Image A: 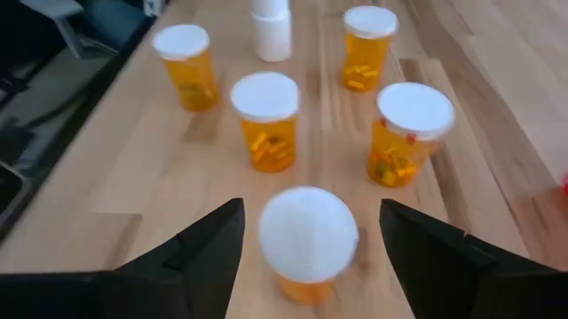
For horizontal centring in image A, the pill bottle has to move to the left.
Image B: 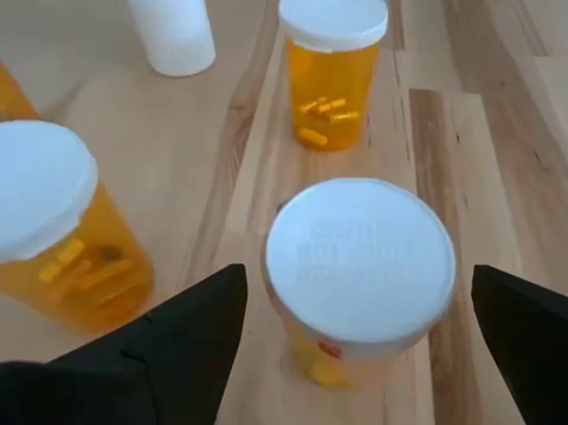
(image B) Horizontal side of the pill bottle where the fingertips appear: right
